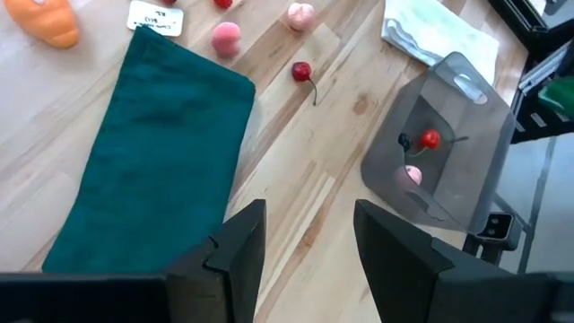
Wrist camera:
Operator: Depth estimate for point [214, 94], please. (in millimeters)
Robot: 297 millimeters
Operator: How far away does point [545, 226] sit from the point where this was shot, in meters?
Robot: 2.216 meters
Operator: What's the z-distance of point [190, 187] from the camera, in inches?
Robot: 10.7 inches
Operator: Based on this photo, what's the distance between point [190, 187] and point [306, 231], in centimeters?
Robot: 13.5 centimeters
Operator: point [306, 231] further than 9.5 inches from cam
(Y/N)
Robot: Y
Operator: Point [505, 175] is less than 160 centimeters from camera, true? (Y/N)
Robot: N
